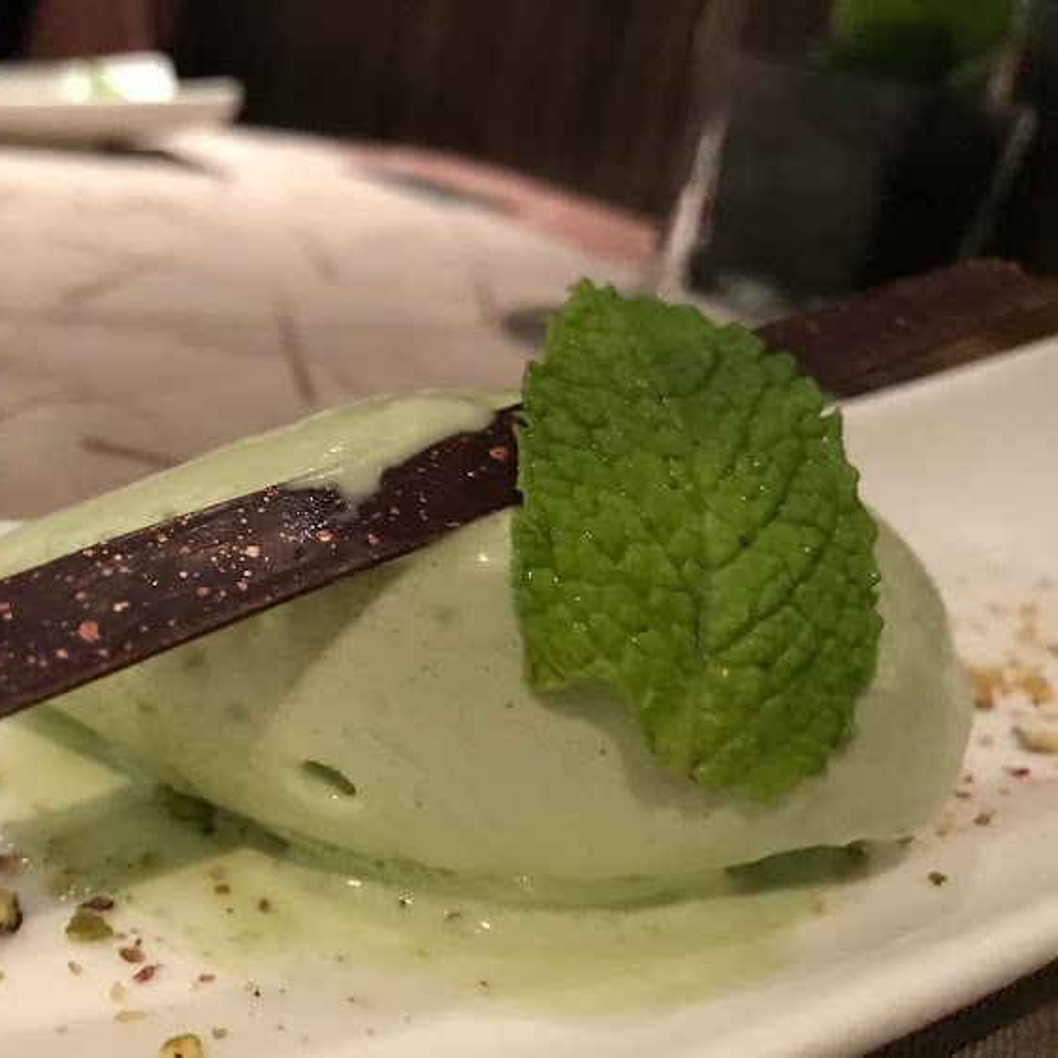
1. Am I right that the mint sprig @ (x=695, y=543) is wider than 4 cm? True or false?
False
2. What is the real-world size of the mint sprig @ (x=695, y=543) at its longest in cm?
About 3.7 cm
